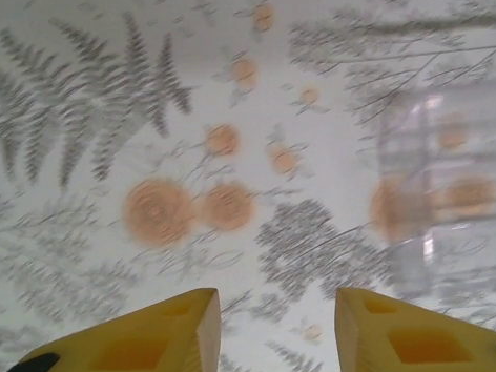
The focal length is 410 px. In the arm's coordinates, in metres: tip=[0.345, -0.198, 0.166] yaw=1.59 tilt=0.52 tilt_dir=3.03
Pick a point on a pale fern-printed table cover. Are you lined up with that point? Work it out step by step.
Pale fern-printed table cover: at (163, 77)
Going straight down, the gripper lands at: (257, 229)
Offset right in the image: about -0.055 m
Offset up in the image: about 0.091 m
Image right, in the arm's axes = (cos(yaw), sin(yaw)) = (cos(1.59), sin(1.59)) = (-0.019, 1.000)
Image up, in the arm's axes = (-sin(yaw), cos(yaw)) = (-1.000, -0.019)
Move = offset right * image right + offset up * image up = -0.055 * (-0.019, 1.000) + 0.091 * (-1.000, -0.019) = (-0.090, -0.057) m
New position = tip + move = (0.345, -0.198) + (-0.090, -0.057) = (0.255, -0.255) m
Distance to move = sqrt((-0.090)^2 + (-0.057)^2) = 0.107 m
Lined up (within 0.02 m)? 0.107 >= 0.02, so no
